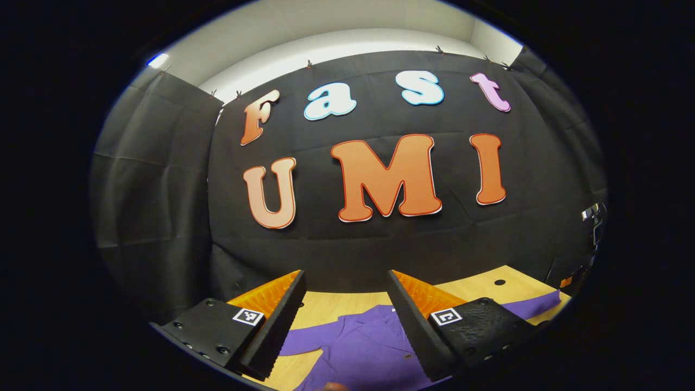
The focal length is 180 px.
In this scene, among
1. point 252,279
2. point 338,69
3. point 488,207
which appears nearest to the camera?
point 488,207

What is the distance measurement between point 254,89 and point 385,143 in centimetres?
96.2

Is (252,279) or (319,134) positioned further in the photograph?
(252,279)

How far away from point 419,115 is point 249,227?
38.21 inches

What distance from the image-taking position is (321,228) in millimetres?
686

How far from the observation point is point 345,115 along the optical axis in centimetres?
64.0

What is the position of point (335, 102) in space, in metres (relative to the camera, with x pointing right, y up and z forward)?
(-0.051, 0.485, 0.652)

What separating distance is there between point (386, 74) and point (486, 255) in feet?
3.426

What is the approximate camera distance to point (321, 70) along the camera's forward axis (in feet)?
2.243

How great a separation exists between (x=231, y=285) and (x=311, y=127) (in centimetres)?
109.4

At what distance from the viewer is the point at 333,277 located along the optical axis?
0.717 m

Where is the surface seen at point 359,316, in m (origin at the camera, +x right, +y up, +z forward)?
(0.042, -0.482, 0.503)

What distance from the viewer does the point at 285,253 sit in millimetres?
741

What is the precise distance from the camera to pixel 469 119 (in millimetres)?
514

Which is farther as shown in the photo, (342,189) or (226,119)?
(226,119)

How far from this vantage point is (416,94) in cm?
56.5

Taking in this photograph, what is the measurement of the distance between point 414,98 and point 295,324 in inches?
43.78

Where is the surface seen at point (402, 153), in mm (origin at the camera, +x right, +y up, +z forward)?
(199, 192, 585)

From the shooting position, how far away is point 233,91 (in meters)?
0.837

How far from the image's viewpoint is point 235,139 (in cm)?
80.3

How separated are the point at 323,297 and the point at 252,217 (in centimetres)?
56.1

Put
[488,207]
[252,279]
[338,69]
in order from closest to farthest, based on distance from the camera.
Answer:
[488,207] < [338,69] < [252,279]
